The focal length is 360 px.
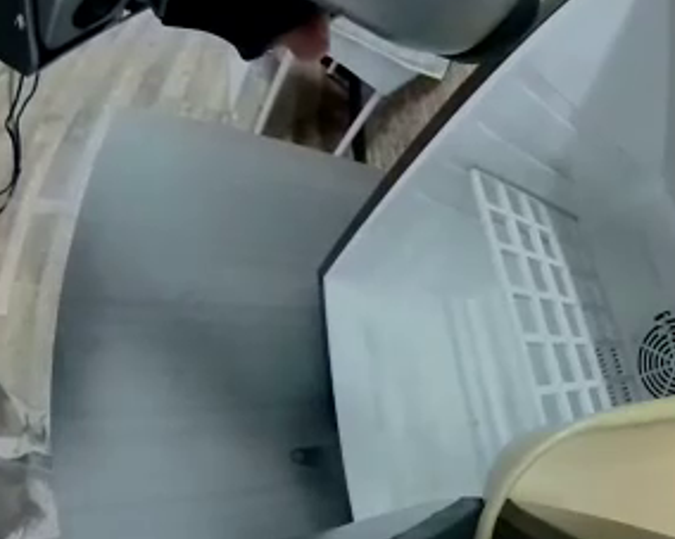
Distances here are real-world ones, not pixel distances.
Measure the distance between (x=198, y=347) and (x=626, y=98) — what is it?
0.450 m

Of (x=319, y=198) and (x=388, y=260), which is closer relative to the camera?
(x=388, y=260)

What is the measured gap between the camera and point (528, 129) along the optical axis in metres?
0.229

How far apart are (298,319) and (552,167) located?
1.074ft

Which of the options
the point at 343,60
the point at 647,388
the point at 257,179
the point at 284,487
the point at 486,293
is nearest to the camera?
the point at 647,388

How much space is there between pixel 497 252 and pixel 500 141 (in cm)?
8.6

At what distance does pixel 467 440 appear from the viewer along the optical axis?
0.378m

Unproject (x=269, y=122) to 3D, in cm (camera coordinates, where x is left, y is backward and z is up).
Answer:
(31.9, -164.5, 63.5)

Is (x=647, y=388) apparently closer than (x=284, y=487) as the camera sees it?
Yes

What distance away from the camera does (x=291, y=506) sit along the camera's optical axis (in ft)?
1.116

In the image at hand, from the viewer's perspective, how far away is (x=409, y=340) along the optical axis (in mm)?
423

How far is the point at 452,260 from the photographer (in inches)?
15.07

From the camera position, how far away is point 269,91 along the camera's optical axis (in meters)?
1.341

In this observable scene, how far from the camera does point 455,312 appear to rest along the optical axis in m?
0.460

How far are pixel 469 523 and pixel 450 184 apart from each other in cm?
25.7

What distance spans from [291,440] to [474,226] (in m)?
0.293

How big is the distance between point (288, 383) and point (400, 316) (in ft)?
0.492

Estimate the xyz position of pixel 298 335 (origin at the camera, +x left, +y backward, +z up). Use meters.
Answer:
(0.047, -0.441, -0.077)

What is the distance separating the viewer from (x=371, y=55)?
1.200 meters

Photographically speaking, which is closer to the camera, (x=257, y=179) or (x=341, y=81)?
(x=257, y=179)

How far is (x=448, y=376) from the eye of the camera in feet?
1.365

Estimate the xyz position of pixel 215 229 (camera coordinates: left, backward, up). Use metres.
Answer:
(0.151, -0.474, 0.050)

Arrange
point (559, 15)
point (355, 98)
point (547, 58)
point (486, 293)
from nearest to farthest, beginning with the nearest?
point (559, 15) → point (547, 58) → point (486, 293) → point (355, 98)
